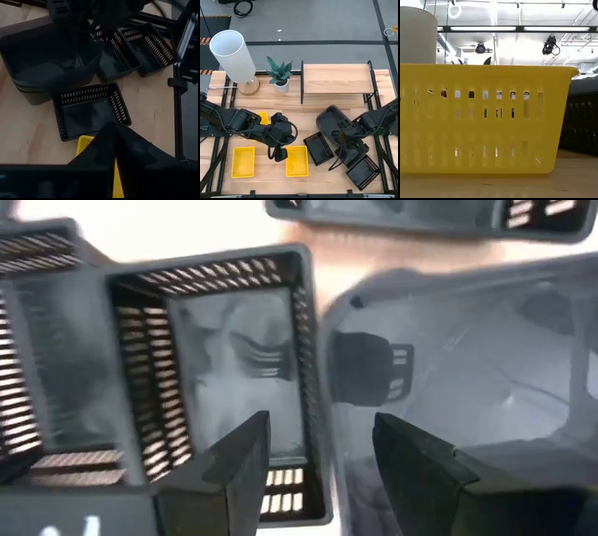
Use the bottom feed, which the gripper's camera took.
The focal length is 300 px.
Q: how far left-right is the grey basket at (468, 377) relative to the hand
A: 11.0 centimetres right
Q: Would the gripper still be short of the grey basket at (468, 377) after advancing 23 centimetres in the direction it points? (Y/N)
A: N
